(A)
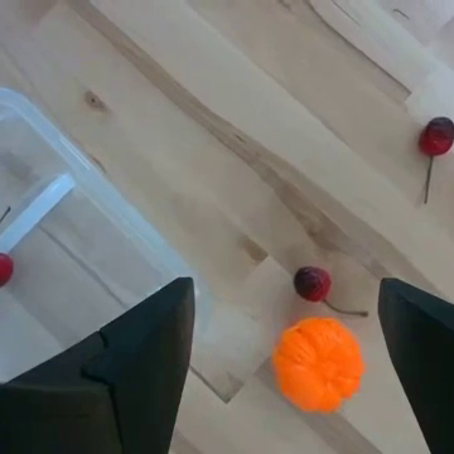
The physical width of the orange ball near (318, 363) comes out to 2 in.
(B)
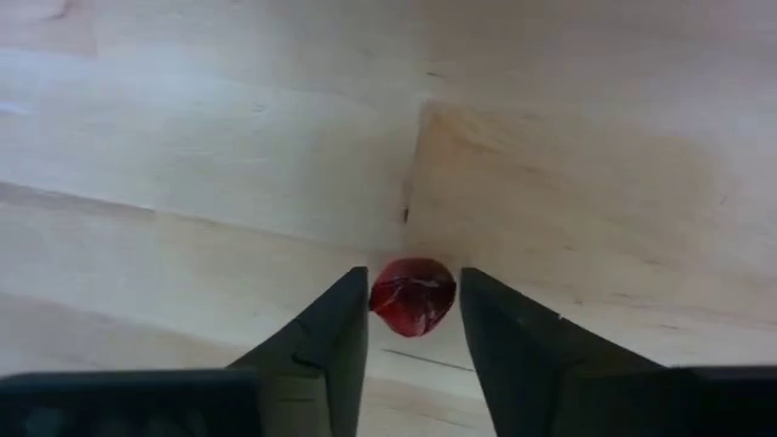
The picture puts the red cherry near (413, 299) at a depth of 4 in.
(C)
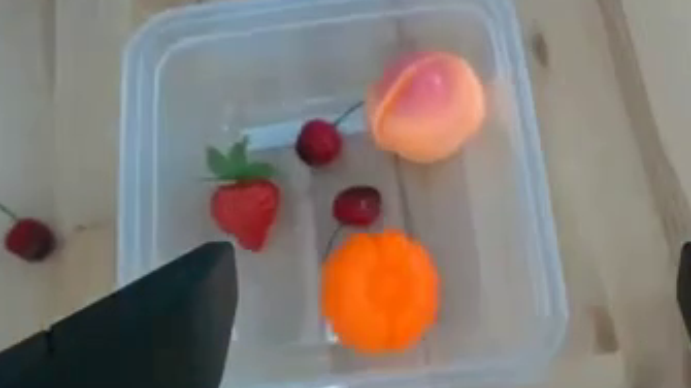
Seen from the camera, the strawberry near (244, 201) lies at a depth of 12 in.
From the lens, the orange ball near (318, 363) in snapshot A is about 9 in away.
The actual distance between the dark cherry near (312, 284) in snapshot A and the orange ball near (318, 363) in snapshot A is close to 2 in.
